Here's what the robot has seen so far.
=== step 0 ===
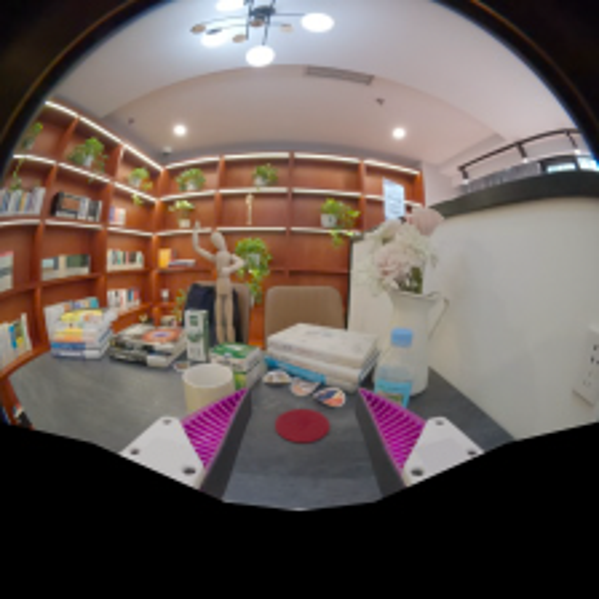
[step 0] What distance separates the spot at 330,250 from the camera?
About 2481 millimeters.
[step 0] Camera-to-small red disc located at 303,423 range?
About 343 millimeters.
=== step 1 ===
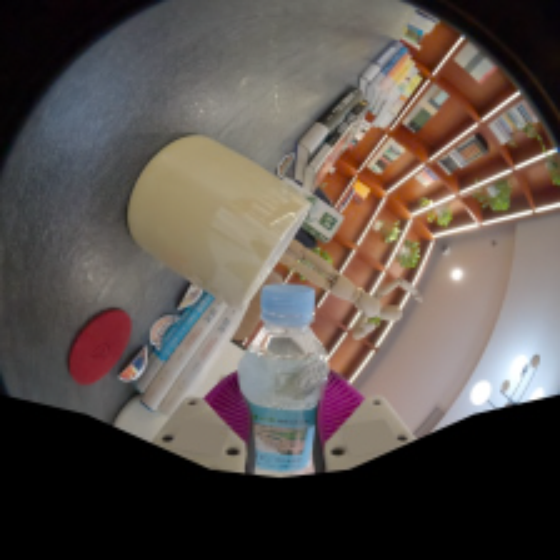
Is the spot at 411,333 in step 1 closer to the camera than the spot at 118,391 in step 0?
No.
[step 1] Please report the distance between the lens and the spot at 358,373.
About 2211 millimeters.
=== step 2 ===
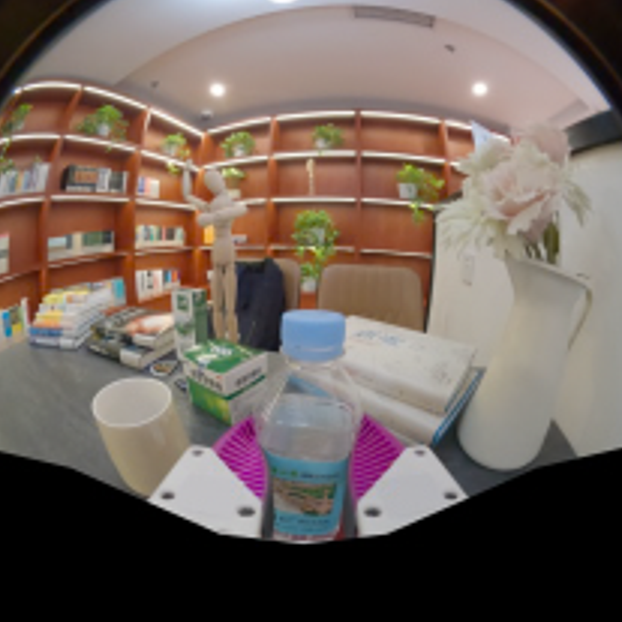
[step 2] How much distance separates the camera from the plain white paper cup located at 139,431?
About 144 millimeters.
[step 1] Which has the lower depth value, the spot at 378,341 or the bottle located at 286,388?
The bottle located at 286,388.
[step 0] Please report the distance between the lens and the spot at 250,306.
About 1208 millimeters.
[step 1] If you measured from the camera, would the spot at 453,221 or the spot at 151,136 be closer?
The spot at 151,136.
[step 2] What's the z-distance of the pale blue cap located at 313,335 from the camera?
About 98 millimeters.
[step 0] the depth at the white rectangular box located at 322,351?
About 483 millimeters.
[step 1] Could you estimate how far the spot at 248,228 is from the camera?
About 92 millimeters.
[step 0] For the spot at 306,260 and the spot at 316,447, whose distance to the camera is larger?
The spot at 306,260.
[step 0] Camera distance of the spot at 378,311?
About 979 millimeters.
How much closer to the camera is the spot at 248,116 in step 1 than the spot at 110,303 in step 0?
1531 millimeters.
